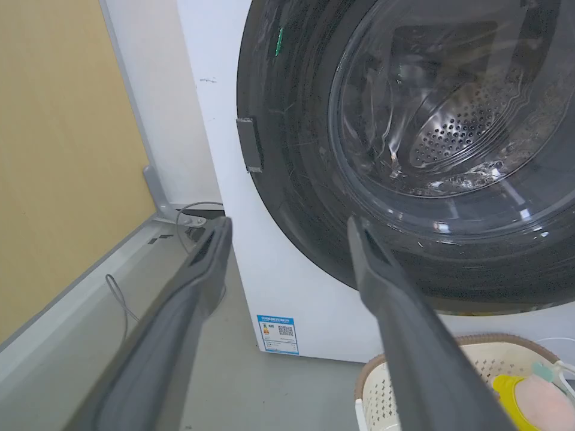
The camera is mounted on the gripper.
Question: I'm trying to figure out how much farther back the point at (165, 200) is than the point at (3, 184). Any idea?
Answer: Around 0.493 metres

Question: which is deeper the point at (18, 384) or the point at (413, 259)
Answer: The point at (18, 384)

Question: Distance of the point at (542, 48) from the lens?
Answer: Around 0.271 metres

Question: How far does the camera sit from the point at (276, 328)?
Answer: Around 0.549 metres

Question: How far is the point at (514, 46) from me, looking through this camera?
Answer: Around 0.278 metres

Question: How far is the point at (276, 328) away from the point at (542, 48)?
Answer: Around 0.546 metres

